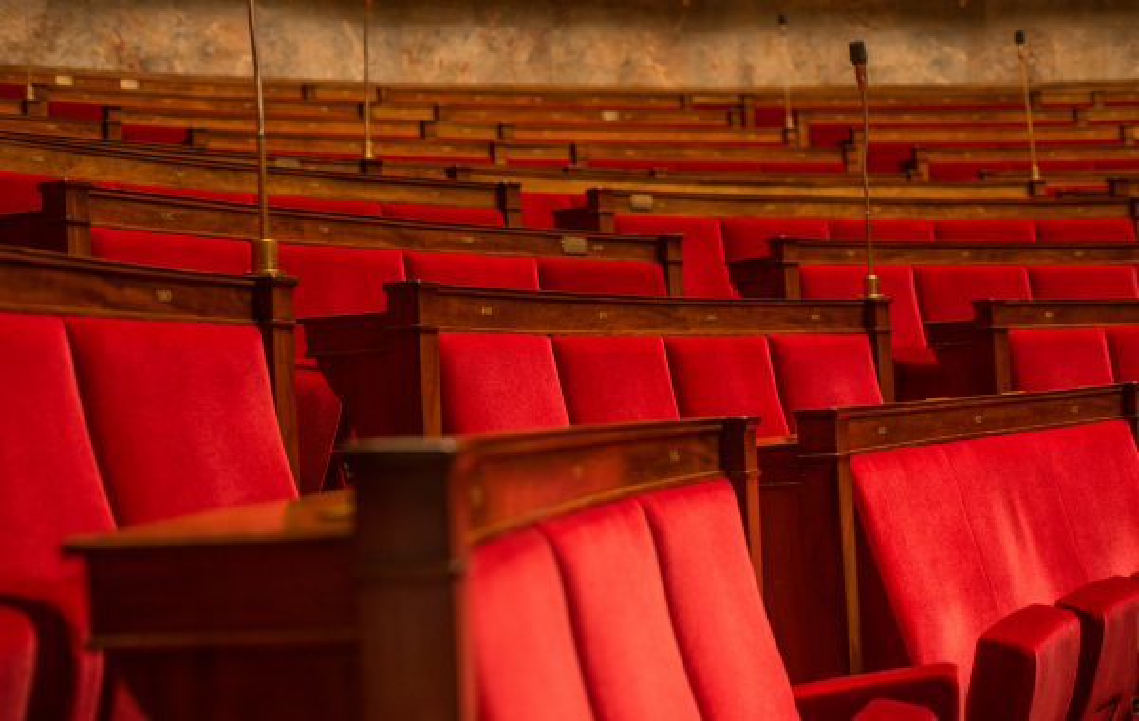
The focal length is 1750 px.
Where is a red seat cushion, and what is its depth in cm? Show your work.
Pixel: (179, 416)
Edge pixels: (71, 317), (274, 499)
Apparent span = √((274 - 71)² + (499 - 317)²) = 273 px
Real span ≈ 62.8 cm
Distance from the camera = focal length · real span / apparent span = 1750 · 62.8 / 273 = 402.6 cm
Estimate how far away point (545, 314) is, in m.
5.40
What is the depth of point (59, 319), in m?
3.89
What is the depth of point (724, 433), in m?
4.16
